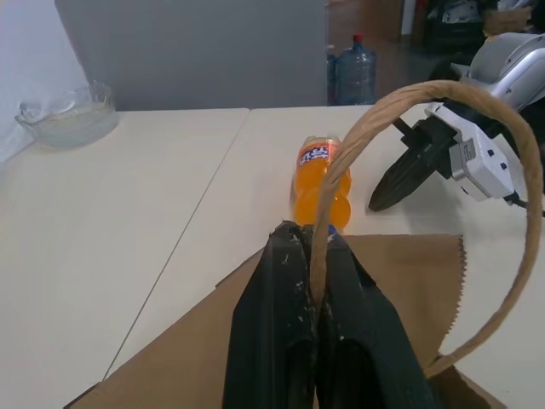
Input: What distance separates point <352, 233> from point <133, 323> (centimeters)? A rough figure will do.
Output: 22 centimeters
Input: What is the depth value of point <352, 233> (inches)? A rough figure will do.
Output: 13 inches
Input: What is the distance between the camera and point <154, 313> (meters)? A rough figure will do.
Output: 0.29 meters
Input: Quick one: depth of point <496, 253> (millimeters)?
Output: 290 millimeters
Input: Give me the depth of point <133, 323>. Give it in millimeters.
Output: 288 millimeters
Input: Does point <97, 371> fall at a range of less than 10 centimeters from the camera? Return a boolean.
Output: false
